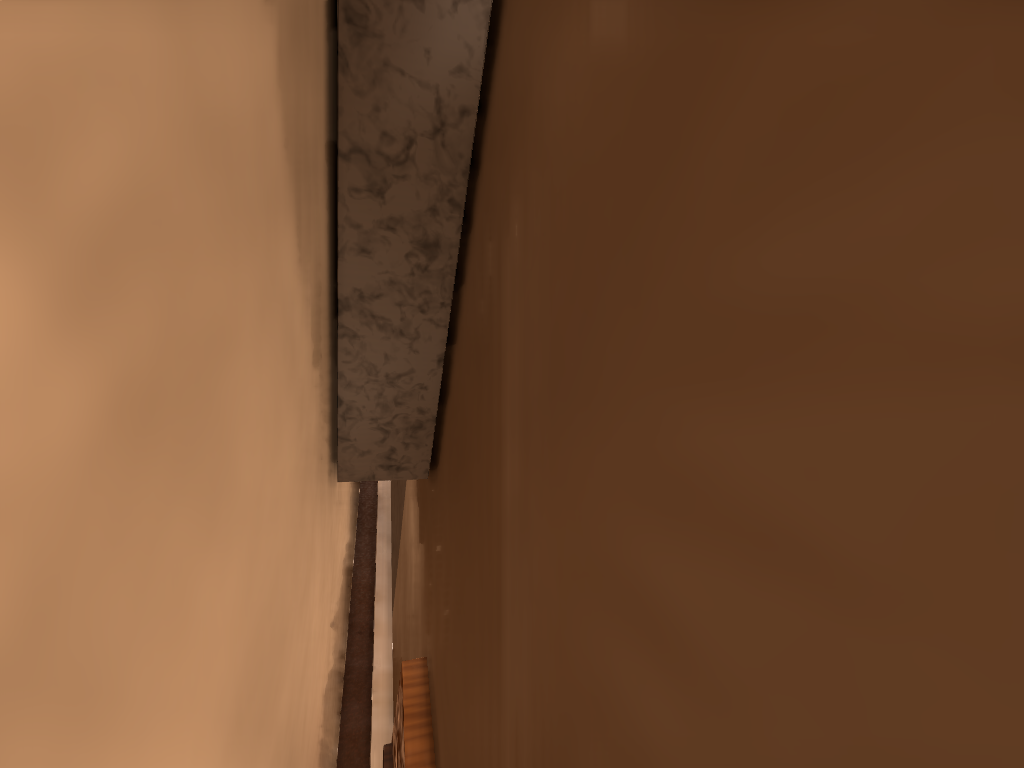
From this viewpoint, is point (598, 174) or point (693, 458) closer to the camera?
point (693, 458)

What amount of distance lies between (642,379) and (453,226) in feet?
1.64

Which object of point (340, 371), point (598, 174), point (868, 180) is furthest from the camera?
point (340, 371)

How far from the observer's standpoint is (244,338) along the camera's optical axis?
0.23 m

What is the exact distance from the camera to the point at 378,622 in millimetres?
1805

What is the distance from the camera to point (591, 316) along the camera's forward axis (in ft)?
0.79

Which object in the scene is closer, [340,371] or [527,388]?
[527,388]

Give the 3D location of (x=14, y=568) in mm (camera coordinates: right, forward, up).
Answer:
(-111, 86, -41)

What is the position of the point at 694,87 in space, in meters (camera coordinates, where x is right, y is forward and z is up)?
(0.080, 0.169, 0.131)

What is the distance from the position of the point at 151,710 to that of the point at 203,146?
0.23 meters

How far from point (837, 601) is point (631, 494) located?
0.09 meters

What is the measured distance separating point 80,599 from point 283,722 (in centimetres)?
43.1

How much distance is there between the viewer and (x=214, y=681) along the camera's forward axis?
0.21m

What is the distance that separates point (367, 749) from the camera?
1.50 m

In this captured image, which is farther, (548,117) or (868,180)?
(548,117)

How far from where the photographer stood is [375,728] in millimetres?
1466

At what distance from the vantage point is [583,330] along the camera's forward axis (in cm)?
25.1

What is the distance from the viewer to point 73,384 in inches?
3.92

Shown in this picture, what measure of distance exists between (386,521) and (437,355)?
1.96m

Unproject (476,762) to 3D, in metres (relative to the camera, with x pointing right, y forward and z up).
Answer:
(-0.040, 0.429, -0.424)

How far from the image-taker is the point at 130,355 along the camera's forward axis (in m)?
0.12

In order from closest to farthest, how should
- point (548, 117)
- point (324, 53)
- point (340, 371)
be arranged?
point (548, 117) < point (324, 53) < point (340, 371)

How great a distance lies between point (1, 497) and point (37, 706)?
56 millimetres
